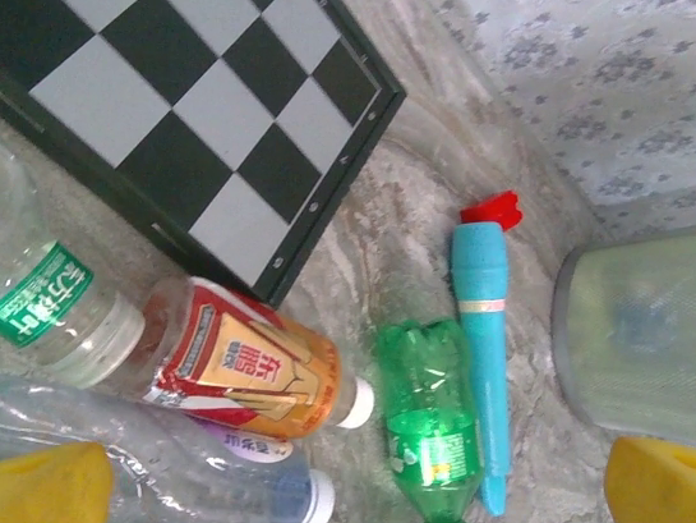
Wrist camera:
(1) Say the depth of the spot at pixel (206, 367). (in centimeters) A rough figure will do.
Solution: 21
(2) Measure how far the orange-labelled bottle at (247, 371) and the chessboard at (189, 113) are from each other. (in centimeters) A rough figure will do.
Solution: 12
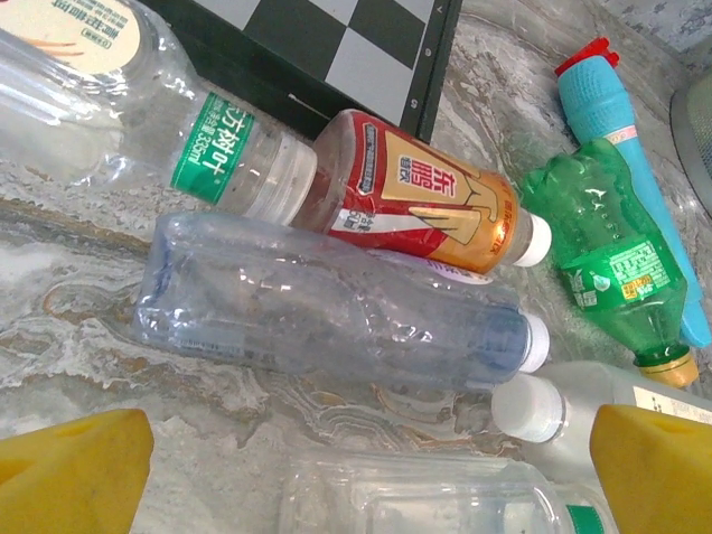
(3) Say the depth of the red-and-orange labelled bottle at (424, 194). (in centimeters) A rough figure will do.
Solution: 18
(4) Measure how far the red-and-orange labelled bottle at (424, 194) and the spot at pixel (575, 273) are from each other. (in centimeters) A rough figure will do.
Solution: 15
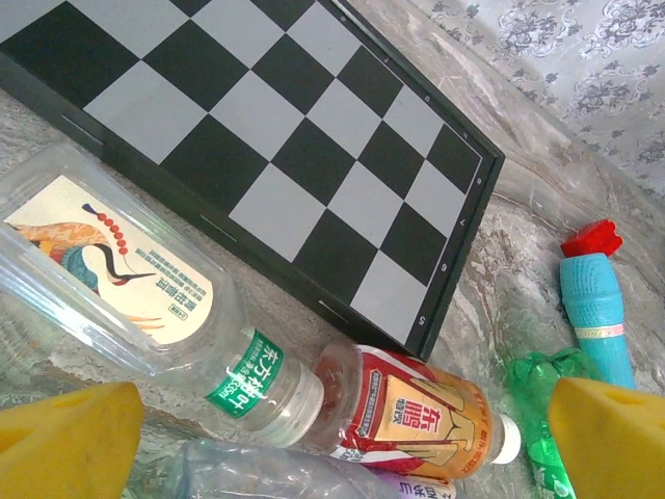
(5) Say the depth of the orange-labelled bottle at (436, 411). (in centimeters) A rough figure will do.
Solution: 21
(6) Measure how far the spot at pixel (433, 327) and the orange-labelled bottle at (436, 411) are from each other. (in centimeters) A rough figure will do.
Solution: 5
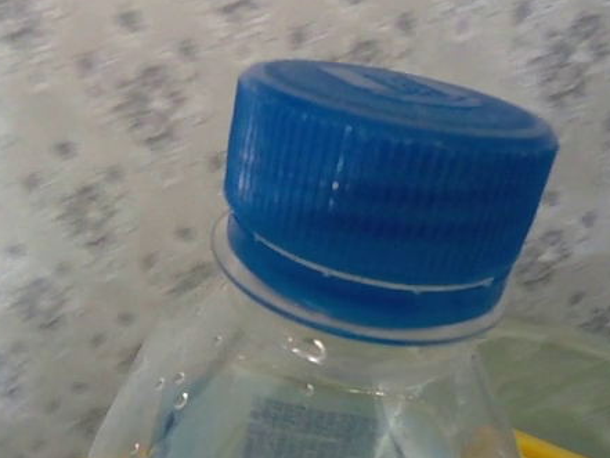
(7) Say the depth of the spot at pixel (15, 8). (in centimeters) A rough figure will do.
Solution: 28
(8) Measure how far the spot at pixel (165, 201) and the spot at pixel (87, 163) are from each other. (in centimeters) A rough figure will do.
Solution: 5
